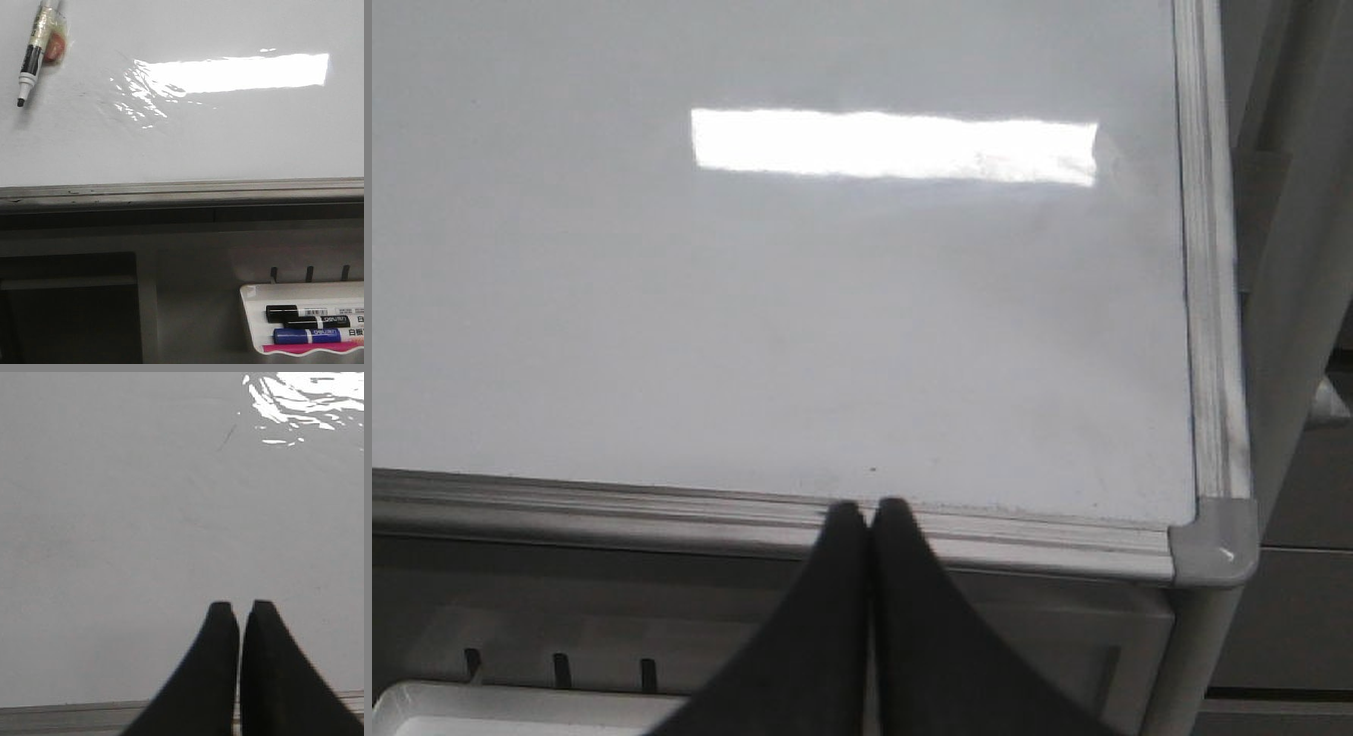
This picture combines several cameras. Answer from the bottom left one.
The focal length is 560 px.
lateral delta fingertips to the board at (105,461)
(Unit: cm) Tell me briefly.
6.6 cm left, roughly.
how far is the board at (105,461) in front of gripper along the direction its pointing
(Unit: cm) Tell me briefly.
17.2 cm from the fingertips.
